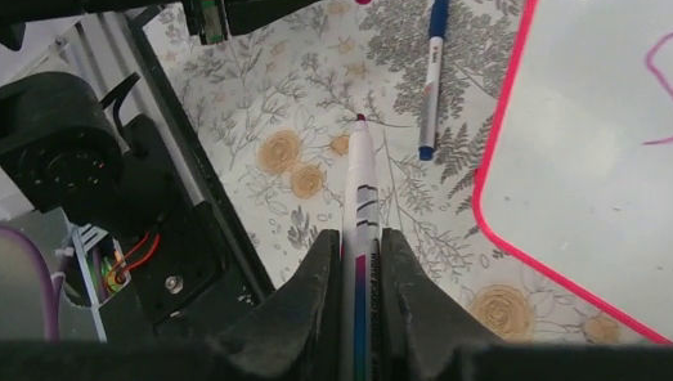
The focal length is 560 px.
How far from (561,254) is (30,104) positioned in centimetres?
34.1

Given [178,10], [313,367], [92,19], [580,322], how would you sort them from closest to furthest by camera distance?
1. [313,367]
2. [580,322]
3. [178,10]
4. [92,19]

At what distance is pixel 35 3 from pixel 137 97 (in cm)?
25.4

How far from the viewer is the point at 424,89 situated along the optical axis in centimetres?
41.5

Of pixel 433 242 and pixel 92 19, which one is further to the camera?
pixel 92 19

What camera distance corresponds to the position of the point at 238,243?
43.4cm

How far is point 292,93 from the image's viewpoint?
1.541ft

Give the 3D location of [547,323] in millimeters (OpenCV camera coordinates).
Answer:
(121, 76, 315)

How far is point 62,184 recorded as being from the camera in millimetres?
372

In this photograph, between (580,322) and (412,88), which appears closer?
(580,322)

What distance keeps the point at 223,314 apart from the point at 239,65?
22.8 cm

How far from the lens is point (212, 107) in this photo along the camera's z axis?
1.653ft

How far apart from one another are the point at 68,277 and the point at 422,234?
32.1cm

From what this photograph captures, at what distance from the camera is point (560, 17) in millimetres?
255

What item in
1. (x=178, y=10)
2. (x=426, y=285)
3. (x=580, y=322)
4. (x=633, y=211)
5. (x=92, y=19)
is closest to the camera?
(x=426, y=285)

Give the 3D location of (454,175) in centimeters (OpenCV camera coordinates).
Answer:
(8.1, -1.0, 37.6)

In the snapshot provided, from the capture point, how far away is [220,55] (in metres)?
0.526

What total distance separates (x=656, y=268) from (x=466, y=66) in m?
0.204

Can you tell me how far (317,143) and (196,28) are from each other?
0.487ft

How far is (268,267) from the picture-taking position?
41.3 centimetres

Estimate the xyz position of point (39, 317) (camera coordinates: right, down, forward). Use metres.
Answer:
(-0.253, 0.108, 0.487)

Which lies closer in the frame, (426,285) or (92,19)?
(426,285)

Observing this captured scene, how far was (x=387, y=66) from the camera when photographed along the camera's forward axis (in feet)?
1.437
